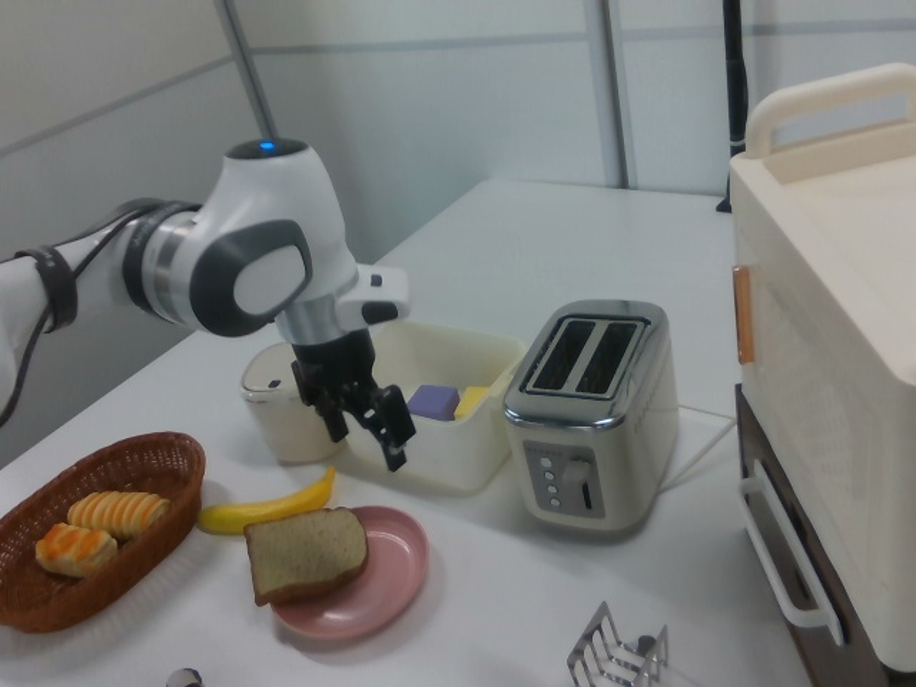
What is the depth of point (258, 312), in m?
0.695
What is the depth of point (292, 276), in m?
0.711
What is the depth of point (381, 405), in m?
0.819
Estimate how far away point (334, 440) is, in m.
0.942
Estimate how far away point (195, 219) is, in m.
0.696
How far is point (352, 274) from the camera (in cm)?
78.8
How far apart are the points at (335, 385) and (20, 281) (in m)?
0.287
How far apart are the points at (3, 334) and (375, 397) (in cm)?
35.5
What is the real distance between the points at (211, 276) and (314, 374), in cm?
18.4
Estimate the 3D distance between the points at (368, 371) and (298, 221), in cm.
17.9
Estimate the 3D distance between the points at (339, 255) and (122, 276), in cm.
18.2
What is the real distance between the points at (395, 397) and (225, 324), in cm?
20.0
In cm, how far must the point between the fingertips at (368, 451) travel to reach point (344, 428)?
4.5
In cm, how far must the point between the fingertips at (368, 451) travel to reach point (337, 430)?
4.6
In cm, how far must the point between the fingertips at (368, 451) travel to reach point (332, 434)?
4.6
